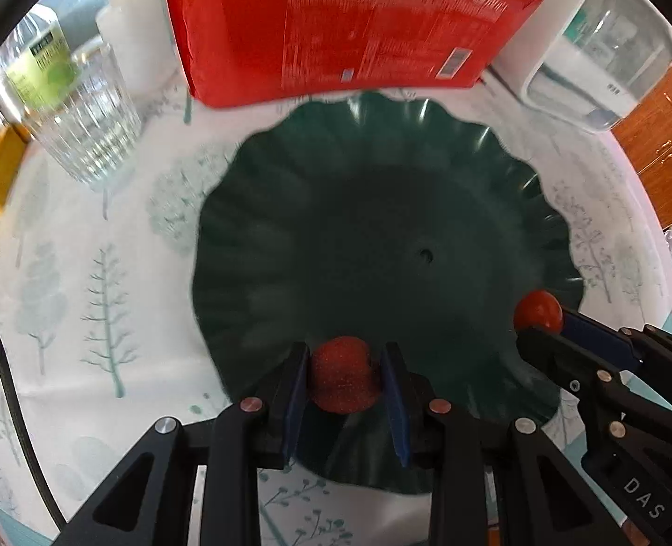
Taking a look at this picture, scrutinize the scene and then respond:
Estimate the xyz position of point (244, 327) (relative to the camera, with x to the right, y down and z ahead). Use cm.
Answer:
(-4.1, 2.4, 12.2)

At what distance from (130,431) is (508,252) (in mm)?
259

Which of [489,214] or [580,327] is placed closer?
[580,327]

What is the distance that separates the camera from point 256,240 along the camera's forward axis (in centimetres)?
14.0

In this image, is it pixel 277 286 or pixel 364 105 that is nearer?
pixel 277 286

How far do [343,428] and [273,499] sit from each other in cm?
6.1

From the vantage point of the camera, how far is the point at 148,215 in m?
0.15

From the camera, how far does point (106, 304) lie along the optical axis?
13.3 centimetres

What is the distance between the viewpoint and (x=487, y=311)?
154mm

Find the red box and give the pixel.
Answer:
(342, 27)

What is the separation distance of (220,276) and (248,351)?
37 mm

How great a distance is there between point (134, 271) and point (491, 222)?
229mm

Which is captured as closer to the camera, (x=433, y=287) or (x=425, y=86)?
(x=433, y=287)

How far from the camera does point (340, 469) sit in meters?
0.10

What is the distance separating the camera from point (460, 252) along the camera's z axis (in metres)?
0.16

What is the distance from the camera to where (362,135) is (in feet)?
0.56

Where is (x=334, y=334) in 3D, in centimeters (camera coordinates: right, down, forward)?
(-0.1, 3.0, 14.0)

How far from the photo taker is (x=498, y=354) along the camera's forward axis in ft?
0.48
